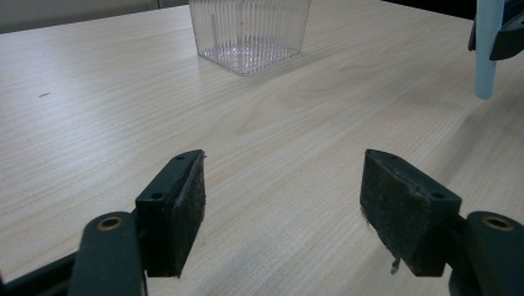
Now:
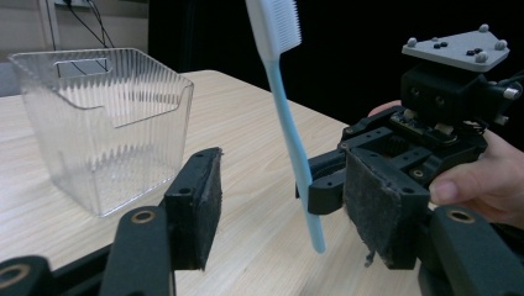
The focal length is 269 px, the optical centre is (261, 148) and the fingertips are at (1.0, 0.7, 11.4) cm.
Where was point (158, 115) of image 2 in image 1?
out of view
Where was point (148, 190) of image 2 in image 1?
[276, 65]
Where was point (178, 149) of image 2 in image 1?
[299, 38]
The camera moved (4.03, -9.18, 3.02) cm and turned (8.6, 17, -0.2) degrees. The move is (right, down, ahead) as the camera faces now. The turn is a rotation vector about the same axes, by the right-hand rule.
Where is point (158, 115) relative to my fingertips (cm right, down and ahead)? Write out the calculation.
Same point in image 1: out of view, so can't triangulate
Estimated depth ≈ 22.8 cm
Right of the camera = (x - centre x) * depth / focal length = (158 - 261) * 22.8 / 269 = -8.7 cm
Down from the camera = (y - centre y) * depth / focal length = (115 - 148) * 22.8 / 269 = -2.8 cm
From the fingertips = (right, down, depth) - fingertips = (-8.7, -2.8, 22.8) - (1.0, 0.7, 11.4) = (-9.7, -3.5, 11.4) cm
Would the fingertips close on that exact spot? no
